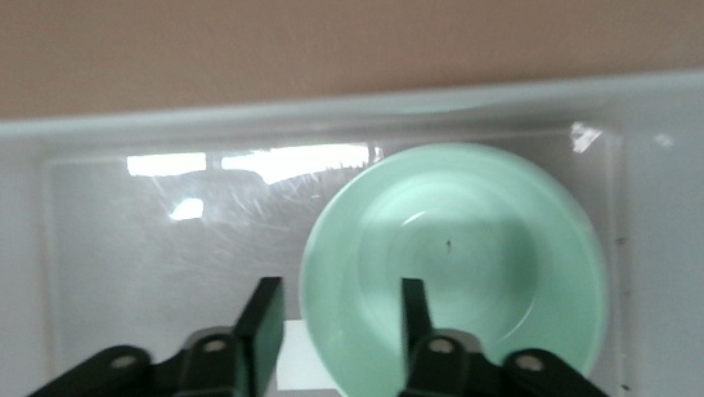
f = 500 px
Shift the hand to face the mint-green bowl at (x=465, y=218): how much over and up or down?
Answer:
5.6cm right and 1.6cm up
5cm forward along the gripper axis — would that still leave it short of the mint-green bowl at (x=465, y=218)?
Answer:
Yes
